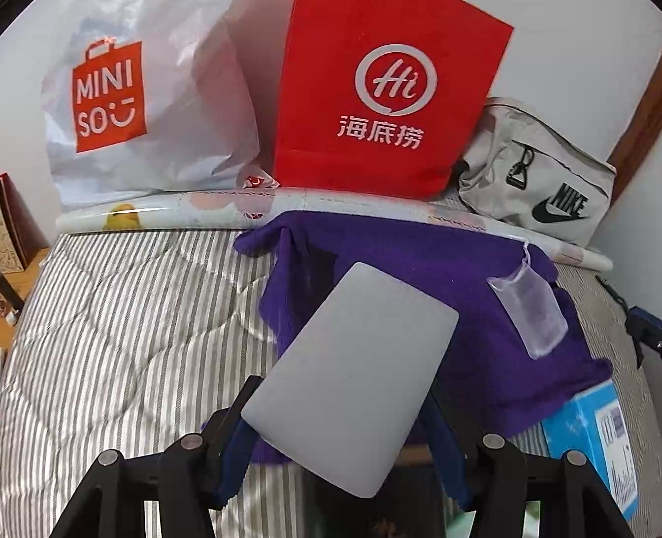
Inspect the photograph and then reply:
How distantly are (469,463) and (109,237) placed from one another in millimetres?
356

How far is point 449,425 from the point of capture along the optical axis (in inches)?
2.97

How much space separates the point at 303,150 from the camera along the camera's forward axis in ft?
1.071

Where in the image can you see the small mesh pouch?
[529,313]

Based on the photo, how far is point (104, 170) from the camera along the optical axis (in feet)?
0.728

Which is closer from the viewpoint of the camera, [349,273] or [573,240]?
[349,273]

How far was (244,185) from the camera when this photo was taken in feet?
1.035

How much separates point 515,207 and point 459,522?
38.4 centimetres

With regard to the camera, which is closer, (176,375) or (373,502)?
(373,502)

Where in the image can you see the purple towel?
(396, 268)

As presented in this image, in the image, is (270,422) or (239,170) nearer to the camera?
(270,422)

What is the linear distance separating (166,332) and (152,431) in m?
0.082

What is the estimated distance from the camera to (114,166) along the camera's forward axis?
0.222 metres

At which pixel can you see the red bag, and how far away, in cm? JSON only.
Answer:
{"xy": [386, 86], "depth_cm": 26.9}

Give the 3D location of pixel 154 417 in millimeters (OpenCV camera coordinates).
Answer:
(-129, 102, 172)

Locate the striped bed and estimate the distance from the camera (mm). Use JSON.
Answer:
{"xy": [125, 332], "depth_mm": 208}

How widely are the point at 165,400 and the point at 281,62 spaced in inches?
13.14

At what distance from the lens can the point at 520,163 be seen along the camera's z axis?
0.338 metres

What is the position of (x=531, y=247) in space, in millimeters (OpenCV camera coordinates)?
(261, -36, 335)

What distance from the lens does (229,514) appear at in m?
0.141

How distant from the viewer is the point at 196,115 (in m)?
0.222
